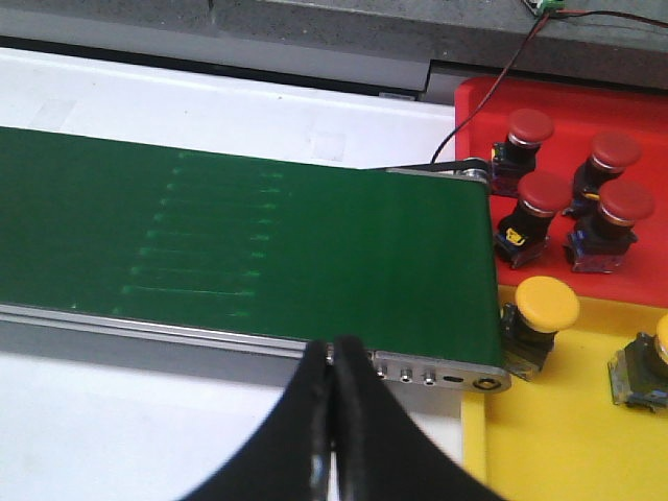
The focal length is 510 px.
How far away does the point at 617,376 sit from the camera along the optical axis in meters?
0.356

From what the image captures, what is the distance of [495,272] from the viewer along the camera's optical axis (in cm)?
34.2

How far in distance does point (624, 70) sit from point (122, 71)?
1.679 feet

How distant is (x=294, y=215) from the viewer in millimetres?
360

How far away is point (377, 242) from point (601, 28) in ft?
1.065

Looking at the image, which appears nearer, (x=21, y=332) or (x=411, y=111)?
(x=21, y=332)

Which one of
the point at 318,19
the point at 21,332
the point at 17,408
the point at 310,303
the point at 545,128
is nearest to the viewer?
the point at 310,303

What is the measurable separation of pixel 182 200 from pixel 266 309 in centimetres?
10.8

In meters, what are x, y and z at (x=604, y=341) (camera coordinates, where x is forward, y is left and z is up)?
(0.385, -0.204, -0.077)

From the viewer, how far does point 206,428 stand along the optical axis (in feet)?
1.109

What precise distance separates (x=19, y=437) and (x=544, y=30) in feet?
1.731

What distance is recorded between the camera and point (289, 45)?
53.5cm

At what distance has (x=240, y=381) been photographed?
0.359 meters

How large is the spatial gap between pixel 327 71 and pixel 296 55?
36 millimetres

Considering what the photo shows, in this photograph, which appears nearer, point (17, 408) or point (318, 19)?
point (17, 408)

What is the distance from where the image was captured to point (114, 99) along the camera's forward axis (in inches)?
21.30

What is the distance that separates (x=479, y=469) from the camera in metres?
0.303

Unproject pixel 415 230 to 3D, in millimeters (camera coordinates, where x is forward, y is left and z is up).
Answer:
(356, -59, 6)

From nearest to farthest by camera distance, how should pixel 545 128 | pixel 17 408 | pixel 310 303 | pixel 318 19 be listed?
pixel 310 303
pixel 17 408
pixel 545 128
pixel 318 19

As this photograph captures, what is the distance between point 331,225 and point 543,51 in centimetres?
28.8

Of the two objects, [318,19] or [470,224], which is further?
[318,19]

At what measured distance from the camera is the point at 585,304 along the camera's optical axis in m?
0.376

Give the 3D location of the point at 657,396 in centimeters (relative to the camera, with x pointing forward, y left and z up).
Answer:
(33.2, -20.9, -10.1)
